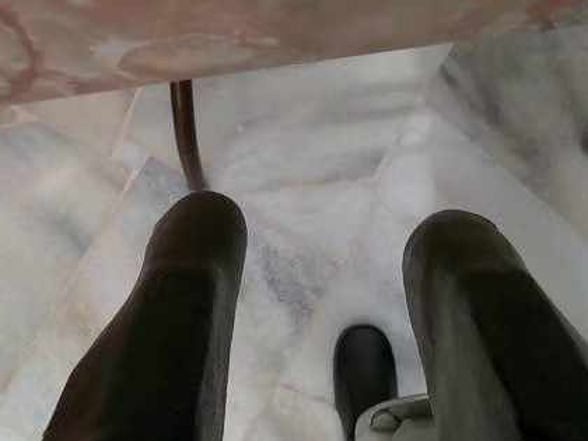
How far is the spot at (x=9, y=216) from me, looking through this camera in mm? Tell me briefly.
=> 673mm.
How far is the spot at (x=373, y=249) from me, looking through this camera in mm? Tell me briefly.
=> 662mm.
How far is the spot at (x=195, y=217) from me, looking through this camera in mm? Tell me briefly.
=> 94mm.
